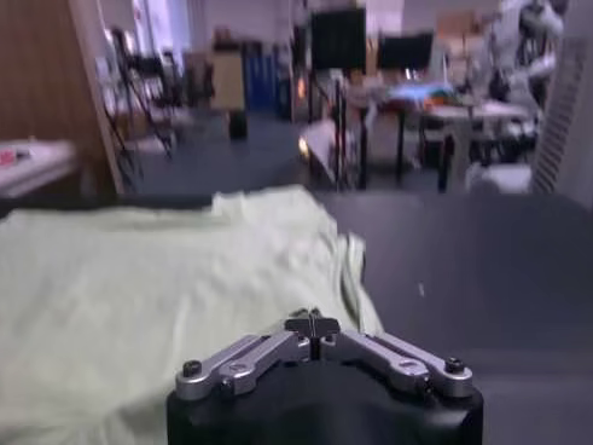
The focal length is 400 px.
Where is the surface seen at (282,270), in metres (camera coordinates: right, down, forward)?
(-0.016, 0.053, 0.438)

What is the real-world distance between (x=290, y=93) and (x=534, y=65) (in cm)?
470.6

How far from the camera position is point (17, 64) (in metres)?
1.379

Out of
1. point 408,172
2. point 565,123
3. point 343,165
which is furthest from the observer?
point 408,172

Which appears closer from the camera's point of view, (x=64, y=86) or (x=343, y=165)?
(x=64, y=86)

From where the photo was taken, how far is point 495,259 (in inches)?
18.42

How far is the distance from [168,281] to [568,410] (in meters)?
0.374

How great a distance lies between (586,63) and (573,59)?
11.3 cm

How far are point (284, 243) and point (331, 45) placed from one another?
1.915 metres

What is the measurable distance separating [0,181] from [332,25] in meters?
1.760

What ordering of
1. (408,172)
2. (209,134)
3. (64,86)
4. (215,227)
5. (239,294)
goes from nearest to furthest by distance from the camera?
(239,294) → (215,227) → (64,86) → (408,172) → (209,134)

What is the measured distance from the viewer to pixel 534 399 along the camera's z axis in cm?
28.2

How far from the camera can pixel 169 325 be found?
0.362m

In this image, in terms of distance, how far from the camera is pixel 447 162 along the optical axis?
2331mm

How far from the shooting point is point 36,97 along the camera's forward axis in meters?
1.431

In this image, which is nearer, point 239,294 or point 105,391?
point 105,391

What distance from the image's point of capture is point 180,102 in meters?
6.568

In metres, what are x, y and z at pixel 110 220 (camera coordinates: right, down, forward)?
(-0.284, -0.003, 0.600)

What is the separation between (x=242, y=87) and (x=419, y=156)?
183.43 inches

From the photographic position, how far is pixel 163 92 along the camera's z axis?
623.3 centimetres

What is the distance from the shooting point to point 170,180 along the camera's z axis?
11.976 ft

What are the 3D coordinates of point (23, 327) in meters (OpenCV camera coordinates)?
(-0.259, 0.099, 0.368)

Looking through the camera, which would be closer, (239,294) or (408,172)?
(239,294)
